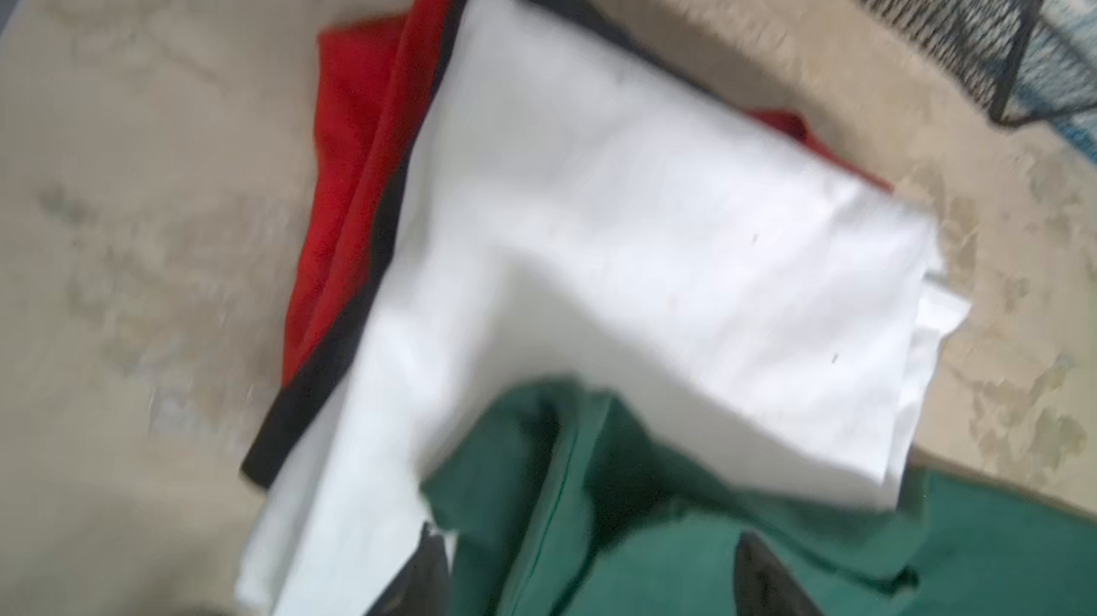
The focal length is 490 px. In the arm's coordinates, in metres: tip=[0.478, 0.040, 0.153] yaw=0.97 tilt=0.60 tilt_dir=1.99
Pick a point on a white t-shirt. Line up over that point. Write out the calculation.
White t-shirt: at (602, 228)
Spot straight below the gripper: (539, 484)
Gap right in the picture: about 0.028 m
Gap up in the picture: about 0.067 m
Picture right, in the arm's axes = (cos(yaw), sin(yaw)) = (cos(0.97), sin(0.97)) = (0.565, 0.825)
Picture up, in the arm's axes = (-sin(yaw), cos(yaw)) = (-0.825, 0.565)
Move = gap right * picture right + gap up * picture up = 0.028 * (0.565, 0.825) + 0.067 * (-0.825, 0.565) = (-0.039, 0.061) m
Target = tip + move = (0.478, 0.040) + (-0.039, 0.061) = (0.439, 0.101) m
Distance to move = sqrt((-0.039)^2 + 0.061^2) = 0.072 m
Lined up to begin with (within 0.02 m)? 0.072 >= 0.02, so no
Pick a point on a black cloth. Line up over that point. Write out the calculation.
Black cloth: at (318, 397)
Spot straight below the gripper: (539, 484)
Gap right in the picture: about -0.059 m
Gap up in the picture: about 0.017 m
Picture right, in the arm's axes = (cos(yaw), sin(yaw)) = (cos(0.97), sin(0.97)) = (0.565, 0.825)
Picture up, in the arm's axes = (-sin(yaw), cos(yaw)) = (-0.825, 0.565)
Move = gap right * picture right + gap up * picture up = -0.059 * (0.565, 0.825) + 0.017 * (-0.825, 0.565) = (-0.047, -0.039) m
Target = tip + move = (0.478, 0.040) + (-0.047, -0.039) = (0.431, 0.001) m
Distance to move = sqrt((-0.047)^2 + (-0.039)^2) = 0.061 m
Lined up to begin with (within 0.02 m)? 0.061 >= 0.02, so no
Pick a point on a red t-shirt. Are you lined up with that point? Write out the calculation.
Red t-shirt: at (347, 150)
Spot straight below the gripper: (539, 484)
Gap right in the picture: about -0.055 m
Gap up in the picture: about 0.096 m
Picture right, in the arm's axes = (cos(yaw), sin(yaw)) = (cos(0.97), sin(0.97)) = (0.565, 0.825)
Picture up, in the arm's axes = (-sin(yaw), cos(yaw)) = (-0.825, 0.565)
Move = gap right * picture right + gap up * picture up = -0.055 * (0.565, 0.825) + 0.096 * (-0.825, 0.565) = (-0.110, 0.009) m
Target = tip + move = (0.478, 0.040) + (-0.110, 0.009) = (0.368, 0.049) m
Distance to move = sqrt((-0.110)^2 + 0.009^2) = 0.110 m
Lined up (within 0.02 m)? 0.110 >= 0.02, so no
